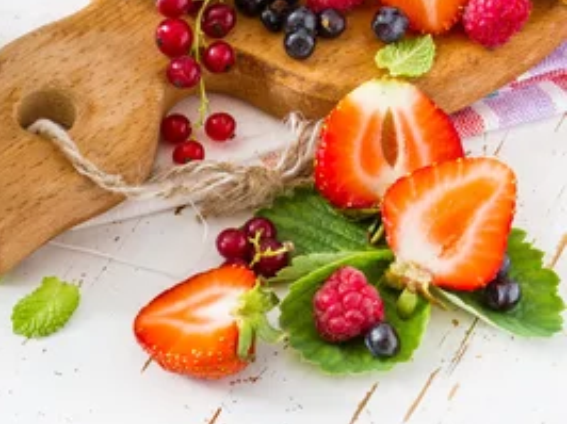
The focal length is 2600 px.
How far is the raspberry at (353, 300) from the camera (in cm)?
77.5
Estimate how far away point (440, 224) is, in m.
0.786
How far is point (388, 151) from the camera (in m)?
0.808
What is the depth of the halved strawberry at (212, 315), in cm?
77.7
